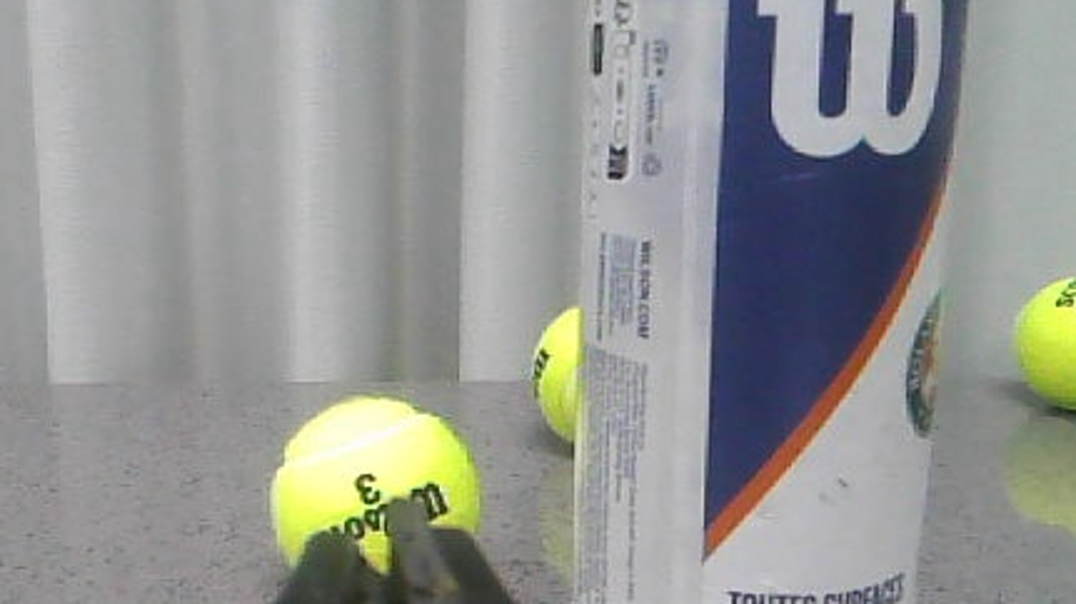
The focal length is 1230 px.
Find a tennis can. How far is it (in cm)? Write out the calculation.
Pixel: (775, 26)
Endpoints: (585, 338), (933, 368)
Size in the image = sqrt((933 - 585)^2 + (368 - 338)^2) = 349 px
Physical size: about 6.8 cm
Distance = focal length * physical size / size in the image = 1230 * 6.8 / 349 = 24.0 cm
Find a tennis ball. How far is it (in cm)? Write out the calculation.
Pixel: (370, 450)
Endpoints: (273, 484), (478, 484)
Size in the image = 478 - 273 = 205 px
Physical size: about 6.5 cm
Distance = focal length * physical size / size in the image = 1230 * 6.5 / 205 = 39.0 cm
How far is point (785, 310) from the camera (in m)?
0.23
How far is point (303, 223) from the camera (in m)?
0.64
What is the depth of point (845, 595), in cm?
24.6
